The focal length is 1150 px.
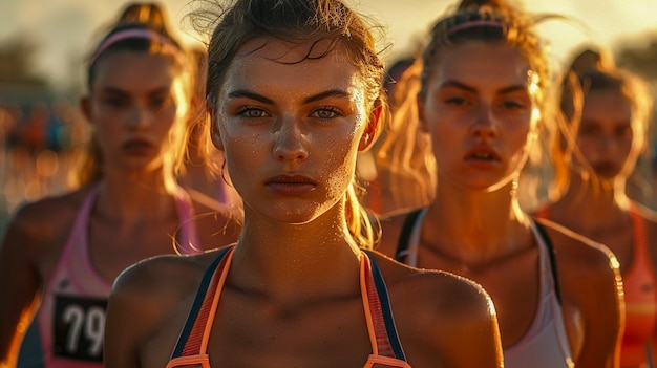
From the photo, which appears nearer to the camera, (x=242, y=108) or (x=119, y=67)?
(x=242, y=108)

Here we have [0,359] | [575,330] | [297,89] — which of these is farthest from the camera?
[0,359]

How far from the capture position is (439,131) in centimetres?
439

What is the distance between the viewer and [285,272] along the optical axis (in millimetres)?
3105

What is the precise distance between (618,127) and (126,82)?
2841mm

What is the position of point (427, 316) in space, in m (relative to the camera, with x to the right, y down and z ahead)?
(0.25, 0.34, 2.96)

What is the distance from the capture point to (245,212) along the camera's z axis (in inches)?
125

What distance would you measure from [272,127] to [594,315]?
5.54ft

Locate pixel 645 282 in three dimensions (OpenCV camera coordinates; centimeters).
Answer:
(162, 50, 589)

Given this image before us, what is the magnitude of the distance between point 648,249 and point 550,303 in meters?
2.28

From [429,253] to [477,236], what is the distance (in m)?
0.22

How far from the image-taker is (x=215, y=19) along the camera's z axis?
335 cm

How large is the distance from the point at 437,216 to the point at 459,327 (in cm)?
159

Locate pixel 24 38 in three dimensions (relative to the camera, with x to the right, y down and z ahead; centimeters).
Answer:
(-1852, -889, 7019)

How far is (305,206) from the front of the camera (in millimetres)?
2953

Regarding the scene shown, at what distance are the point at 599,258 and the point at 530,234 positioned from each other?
1.00ft

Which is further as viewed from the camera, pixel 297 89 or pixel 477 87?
pixel 477 87

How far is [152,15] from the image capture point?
5.99 m

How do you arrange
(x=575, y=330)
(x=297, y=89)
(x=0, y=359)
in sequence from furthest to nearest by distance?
(x=0, y=359)
(x=575, y=330)
(x=297, y=89)

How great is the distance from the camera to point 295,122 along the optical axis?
2938mm

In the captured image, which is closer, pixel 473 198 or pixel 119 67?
pixel 473 198

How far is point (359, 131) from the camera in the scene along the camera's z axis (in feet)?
10.1

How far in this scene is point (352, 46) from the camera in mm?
3105
